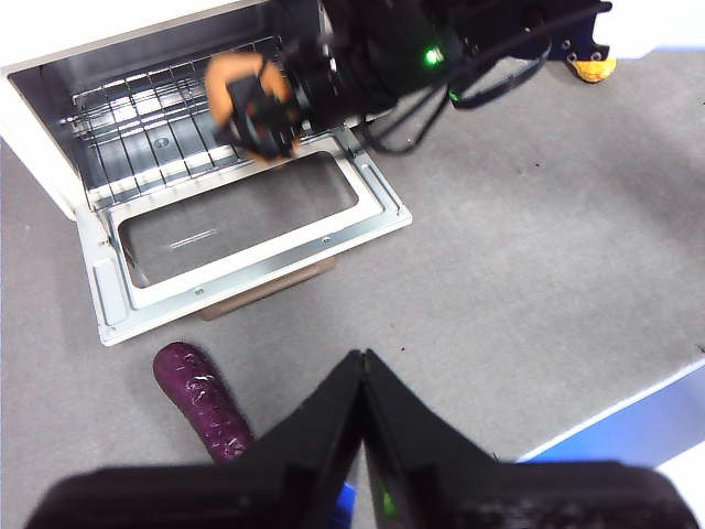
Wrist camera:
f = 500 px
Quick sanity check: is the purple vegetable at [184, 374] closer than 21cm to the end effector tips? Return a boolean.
False

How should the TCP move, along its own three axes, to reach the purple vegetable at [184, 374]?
14.4cm left, 15.5cm down, 24.6cm forward

